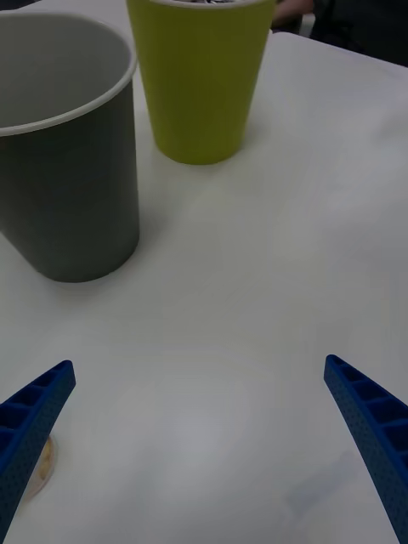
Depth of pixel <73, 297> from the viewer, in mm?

412 millimetres.

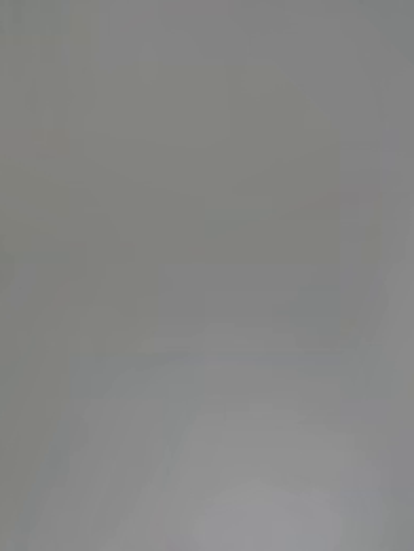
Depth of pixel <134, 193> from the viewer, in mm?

406 millimetres.

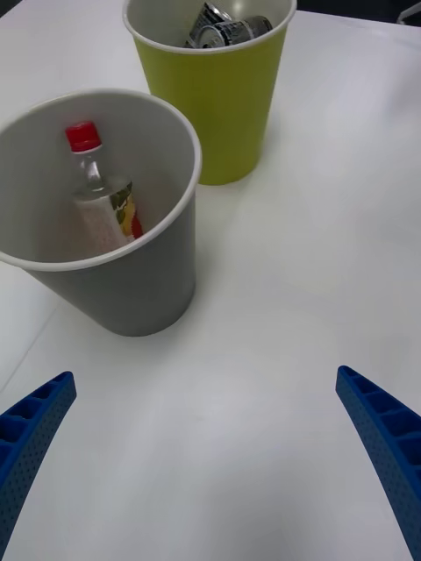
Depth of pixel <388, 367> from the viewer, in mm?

423 millimetres.

